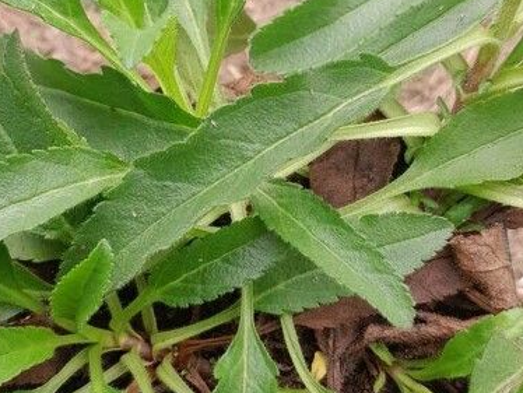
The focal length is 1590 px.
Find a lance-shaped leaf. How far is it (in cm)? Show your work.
Position in the image: (227, 160)
Edge pixels: (65, 263), (378, 62)
Apparent size = √((378 - 65)² + (263 - 62)²) = 372 px
Physical size ≈ 7.1 cm
Distance from the camera = focal length · physical size / apparent size = 1590 · 7.1 / 372 = 30.3 cm
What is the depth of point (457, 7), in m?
0.33
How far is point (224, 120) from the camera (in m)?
0.30
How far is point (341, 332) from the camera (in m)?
0.34
